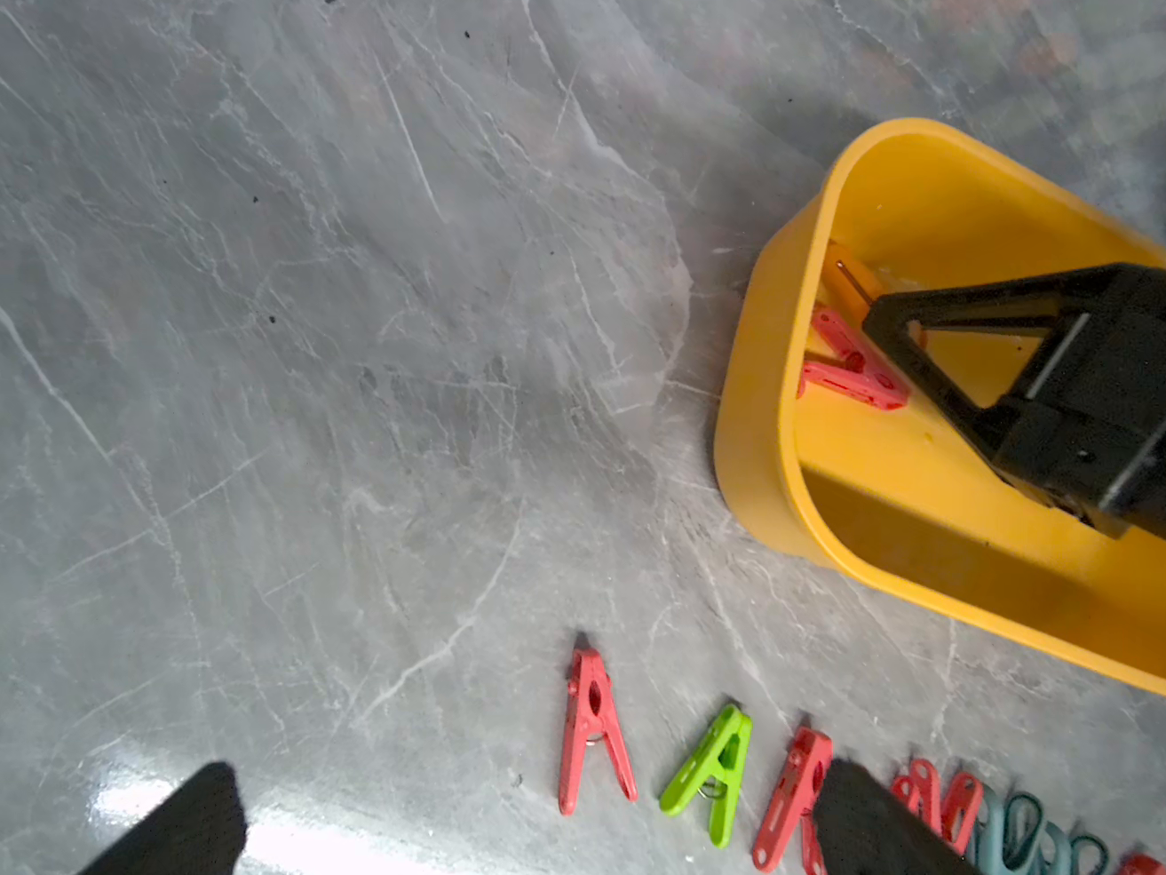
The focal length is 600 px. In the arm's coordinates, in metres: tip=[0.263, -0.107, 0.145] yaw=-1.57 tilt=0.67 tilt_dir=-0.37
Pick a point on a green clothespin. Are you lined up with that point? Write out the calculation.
Green clothespin: pixel (713, 768)
Spot straight below the gripper: (442, 650)
Error right in the picture ≈ 0.107 m
Error up in the picture ≈ -0.046 m
Picture right, in the arm's axes = (cos(yaw), sin(yaw)) = (cos(-1.57), sin(-1.57)) = (0.001, -1.000)
Picture up, in the arm's axes = (-sin(yaw), cos(yaw)) = (1.000, 0.001)
Move = error right * picture right + error up * picture up = 0.107 * (0.001, -1.000) + (-0.046) * (1.000, 0.001) = (-0.046, -0.107) m
New position = tip + move = (0.263, -0.107) + (-0.046, -0.107) = (0.217, -0.214) m
Distance to move = sqrt((-0.046)^2 + (-0.107)^2) = 0.116 m
Lined up (within 0.02 m)? 0.116 >= 0.02, so no
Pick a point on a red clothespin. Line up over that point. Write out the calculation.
Red clothespin: pixel (595, 720)
Spot straight below the gripper: (442, 650)
Error right in the picture ≈ 0.056 m
Error up in the picture ≈ -0.025 m
Picture right, in the arm's axes = (cos(yaw), sin(yaw)) = (cos(-1.57), sin(-1.57)) = (0.001, -1.000)
Picture up, in the arm's axes = (-sin(yaw), cos(yaw)) = (1.000, 0.001)
Move = error right * picture right + error up * picture up = 0.056 * (0.001, -1.000) + (-0.025) * (1.000, 0.001) = (-0.025, -0.056) m
New position = tip + move = (0.263, -0.107) + (-0.025, -0.056) = (0.238, -0.163) m
Distance to move = sqrt((-0.025)^2 + (-0.056)^2) = 0.061 m
Lined up before the move (within 0.02 m)? 0.061 >= 0.02, so no
